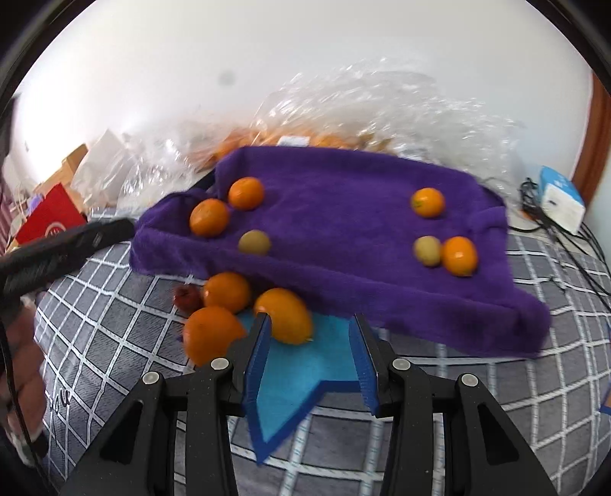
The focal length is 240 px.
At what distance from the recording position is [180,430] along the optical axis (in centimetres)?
10.4

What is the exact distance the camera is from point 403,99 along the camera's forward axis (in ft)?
0.952

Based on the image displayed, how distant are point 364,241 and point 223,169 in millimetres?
203

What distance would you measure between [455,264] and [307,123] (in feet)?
1.020

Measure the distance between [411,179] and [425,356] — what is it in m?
0.211

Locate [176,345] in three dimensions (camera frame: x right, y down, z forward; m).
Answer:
(-0.103, 0.066, 0.150)

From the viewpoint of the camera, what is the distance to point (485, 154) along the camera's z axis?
0.897ft

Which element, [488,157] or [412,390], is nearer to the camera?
[412,390]

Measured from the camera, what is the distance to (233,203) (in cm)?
23.8

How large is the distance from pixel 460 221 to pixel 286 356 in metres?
0.220

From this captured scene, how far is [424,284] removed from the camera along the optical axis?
168 mm

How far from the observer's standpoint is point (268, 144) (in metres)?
0.338

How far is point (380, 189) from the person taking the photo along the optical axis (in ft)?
0.865

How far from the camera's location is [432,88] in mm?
269

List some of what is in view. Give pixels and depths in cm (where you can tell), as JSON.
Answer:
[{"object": "checked cover", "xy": [497, 382]}, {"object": "smaller round fruit", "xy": [255, 241], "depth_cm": 18.4}, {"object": "little fruit", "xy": [427, 250], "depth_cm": 17.1}, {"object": "box", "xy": [561, 198]}, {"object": "small apple-like fruit", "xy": [187, 298], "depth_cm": 15.9}, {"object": "towel", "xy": [344, 229], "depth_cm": 21.9}]

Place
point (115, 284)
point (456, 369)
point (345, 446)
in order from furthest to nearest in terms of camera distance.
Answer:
point (115, 284) → point (456, 369) → point (345, 446)

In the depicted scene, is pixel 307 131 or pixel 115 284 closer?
pixel 115 284

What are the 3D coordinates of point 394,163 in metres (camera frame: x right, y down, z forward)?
(0.104, -0.120, 0.263)
